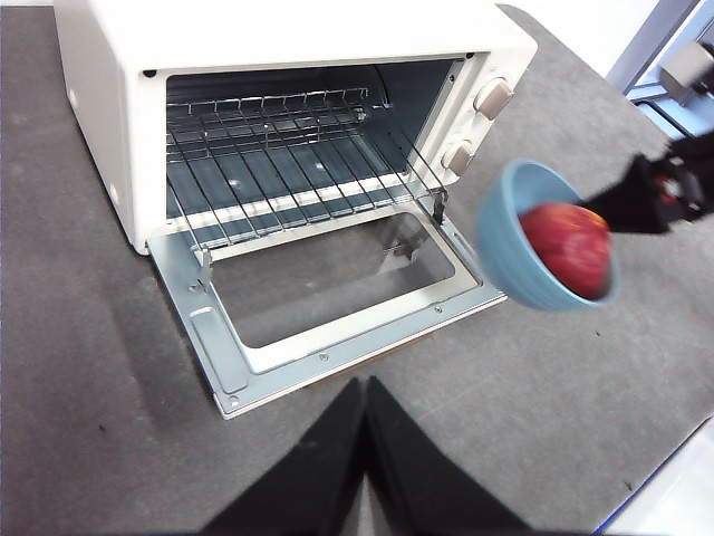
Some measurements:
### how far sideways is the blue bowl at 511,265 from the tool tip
Right by 4.3 in.

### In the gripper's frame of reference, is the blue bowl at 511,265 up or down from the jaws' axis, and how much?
Down by 2.4 in.

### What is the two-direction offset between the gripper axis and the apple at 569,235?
Right by 6.1 in / down by 1.6 in.

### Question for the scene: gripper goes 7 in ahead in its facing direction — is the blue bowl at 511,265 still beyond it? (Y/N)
Y.

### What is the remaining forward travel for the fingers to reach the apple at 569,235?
10.5 in.

